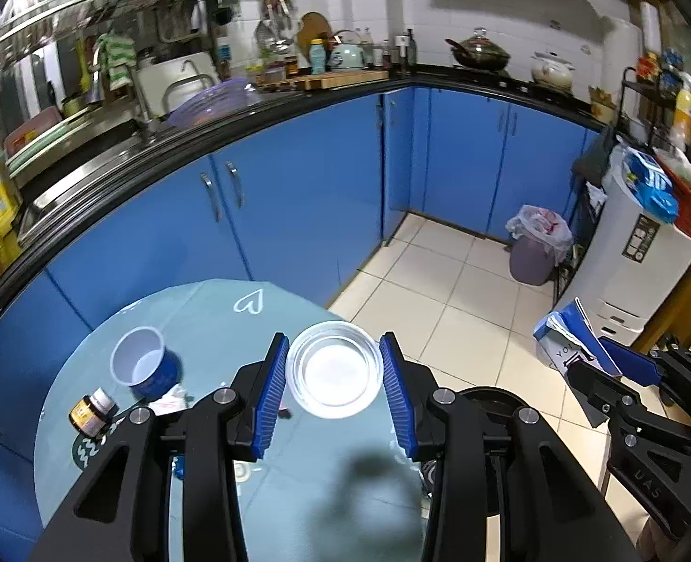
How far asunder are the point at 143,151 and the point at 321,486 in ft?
1.963

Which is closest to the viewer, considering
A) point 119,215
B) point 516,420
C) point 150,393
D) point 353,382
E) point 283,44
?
point 516,420

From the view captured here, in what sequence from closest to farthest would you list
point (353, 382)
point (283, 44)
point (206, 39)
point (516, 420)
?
point (516, 420) → point (353, 382) → point (206, 39) → point (283, 44)

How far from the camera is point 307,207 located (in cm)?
80.2

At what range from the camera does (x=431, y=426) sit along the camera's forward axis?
2.68 inches

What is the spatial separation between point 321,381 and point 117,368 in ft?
1.015

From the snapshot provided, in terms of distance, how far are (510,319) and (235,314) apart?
1082 millimetres

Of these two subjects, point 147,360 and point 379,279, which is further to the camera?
point 379,279

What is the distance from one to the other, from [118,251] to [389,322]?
924 mm

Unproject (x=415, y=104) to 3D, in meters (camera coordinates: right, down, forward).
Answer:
(0.339, -0.829, 1.160)

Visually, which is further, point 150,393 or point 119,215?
point 119,215

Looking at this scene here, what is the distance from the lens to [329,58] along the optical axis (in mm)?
1175

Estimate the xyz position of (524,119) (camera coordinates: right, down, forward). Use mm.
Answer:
(770, -676, 917)

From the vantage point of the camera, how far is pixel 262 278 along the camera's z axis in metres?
0.746

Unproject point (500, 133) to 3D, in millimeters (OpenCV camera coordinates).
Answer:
(693, -644, 1024)

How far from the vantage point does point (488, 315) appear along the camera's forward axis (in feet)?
3.556

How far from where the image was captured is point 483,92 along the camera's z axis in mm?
942

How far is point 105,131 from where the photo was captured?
1.908 ft

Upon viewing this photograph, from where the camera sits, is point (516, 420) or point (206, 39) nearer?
point (516, 420)

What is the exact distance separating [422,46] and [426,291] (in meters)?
1.478

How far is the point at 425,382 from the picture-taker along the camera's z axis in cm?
8.5

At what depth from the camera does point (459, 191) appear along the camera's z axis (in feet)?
4.424

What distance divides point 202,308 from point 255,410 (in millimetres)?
365
